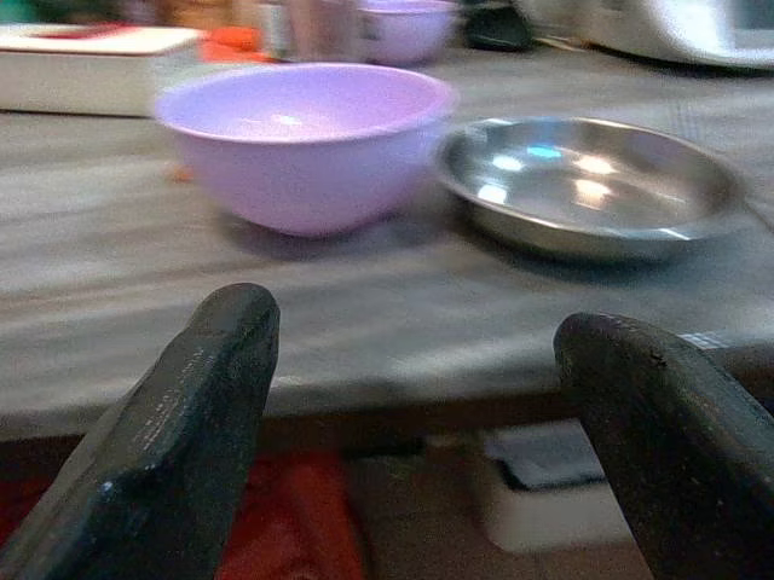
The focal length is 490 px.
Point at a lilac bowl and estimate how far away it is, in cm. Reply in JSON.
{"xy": [310, 150], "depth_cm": 18.7}
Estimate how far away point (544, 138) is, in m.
0.296
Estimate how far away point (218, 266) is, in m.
0.230
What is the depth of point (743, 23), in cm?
50.8
